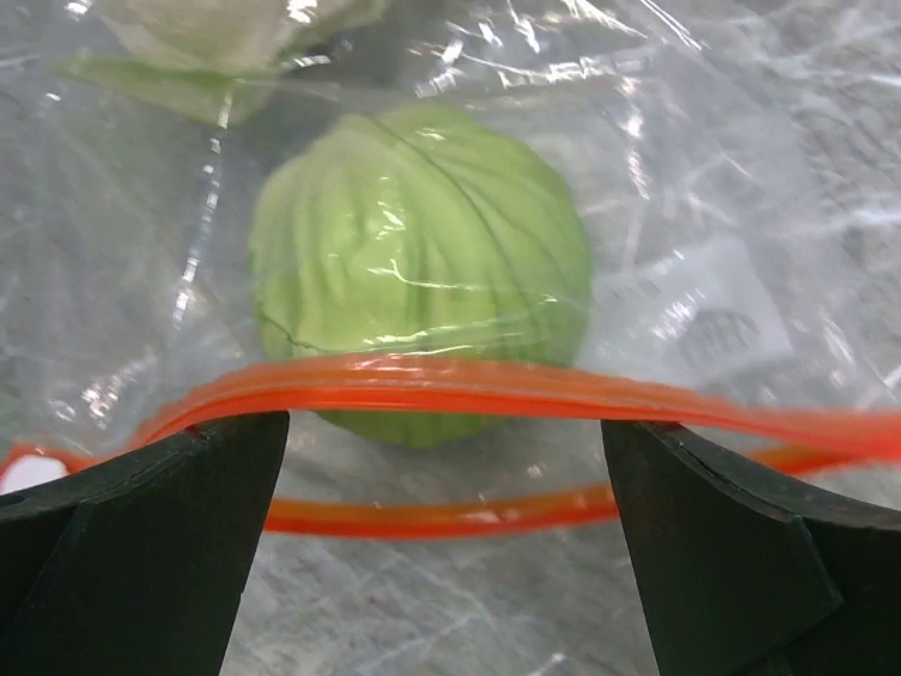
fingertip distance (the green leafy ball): 2 inches
